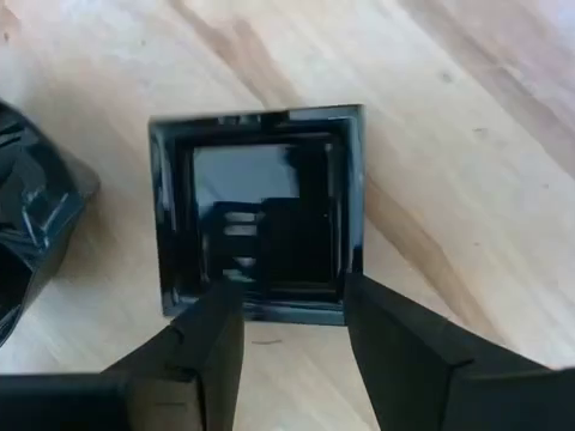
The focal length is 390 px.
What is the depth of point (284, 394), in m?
0.133
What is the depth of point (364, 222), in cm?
11.7
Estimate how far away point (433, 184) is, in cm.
11.0
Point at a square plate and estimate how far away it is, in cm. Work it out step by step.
Location: (258, 208)
Opposite edges: (256, 113), (256, 320)
Size in the image = 320 − 113 = 207 px
Real size ≈ 6.3 cm
Depth = focal length × real size ÷ size in the image = 390 × 6.3 ÷ 207 = 11.9 cm
